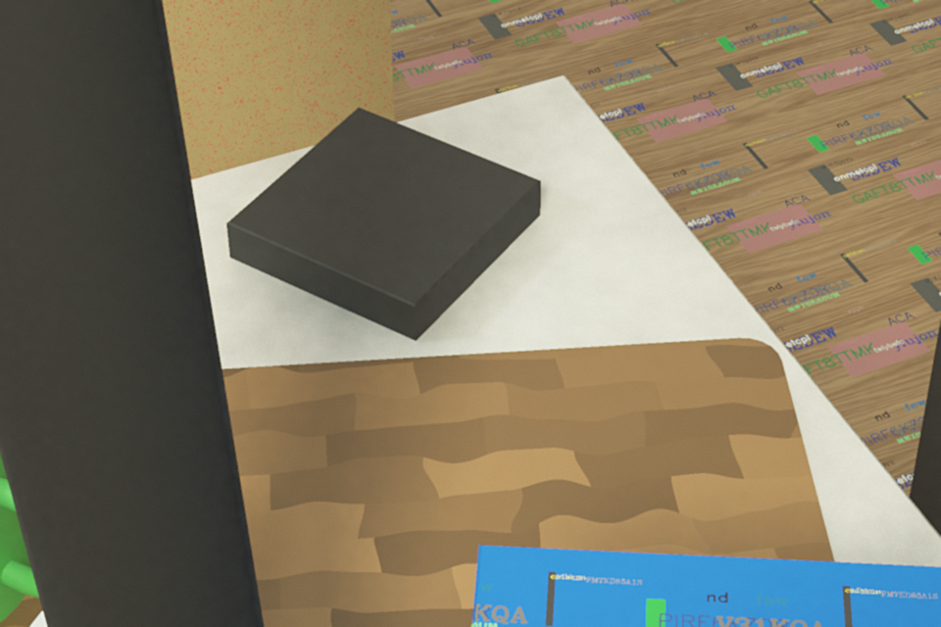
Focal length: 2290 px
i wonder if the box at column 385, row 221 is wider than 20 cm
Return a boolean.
False
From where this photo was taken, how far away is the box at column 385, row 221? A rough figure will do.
101 cm
